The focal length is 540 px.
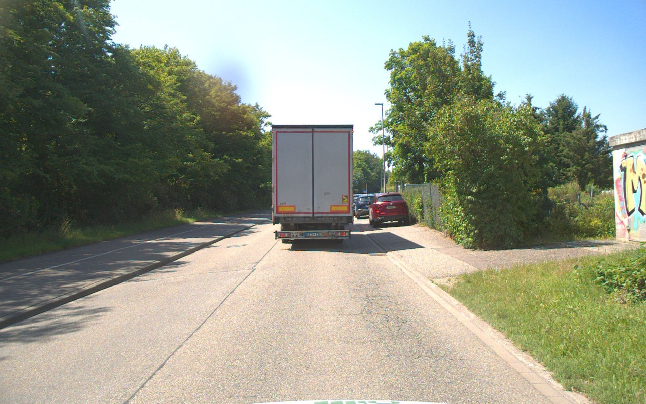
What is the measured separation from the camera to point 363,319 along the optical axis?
700 centimetres

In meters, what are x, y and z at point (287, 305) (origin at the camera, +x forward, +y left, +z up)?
(7.96, 0.59, -1.49)

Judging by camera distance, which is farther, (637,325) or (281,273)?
(281,273)

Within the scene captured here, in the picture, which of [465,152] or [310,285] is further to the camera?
[465,152]

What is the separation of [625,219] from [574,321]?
30.8 feet

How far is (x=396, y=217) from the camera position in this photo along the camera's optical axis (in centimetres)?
2693

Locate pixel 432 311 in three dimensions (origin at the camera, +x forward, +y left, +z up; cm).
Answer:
(758, -145, -150)

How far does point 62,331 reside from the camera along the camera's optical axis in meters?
7.13

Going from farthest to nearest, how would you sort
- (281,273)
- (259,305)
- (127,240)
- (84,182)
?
(84,182) > (127,240) > (281,273) > (259,305)

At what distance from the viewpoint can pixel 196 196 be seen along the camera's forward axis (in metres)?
49.3

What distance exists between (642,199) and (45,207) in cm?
2337

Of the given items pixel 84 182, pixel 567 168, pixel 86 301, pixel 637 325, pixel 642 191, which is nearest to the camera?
pixel 637 325

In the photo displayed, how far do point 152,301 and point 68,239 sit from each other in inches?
555

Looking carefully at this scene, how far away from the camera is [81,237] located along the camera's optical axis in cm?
2212

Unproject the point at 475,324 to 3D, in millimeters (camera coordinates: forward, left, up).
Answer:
(6845, -1862, -1505)

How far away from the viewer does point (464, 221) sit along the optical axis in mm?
15405

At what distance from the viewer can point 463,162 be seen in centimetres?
1555

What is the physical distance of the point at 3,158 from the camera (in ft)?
62.7

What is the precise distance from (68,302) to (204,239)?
13523 mm

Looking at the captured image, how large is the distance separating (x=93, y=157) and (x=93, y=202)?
5.39 metres

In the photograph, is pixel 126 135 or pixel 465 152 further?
pixel 126 135

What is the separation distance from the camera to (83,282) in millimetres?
11385

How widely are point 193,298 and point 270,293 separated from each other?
4.22 feet
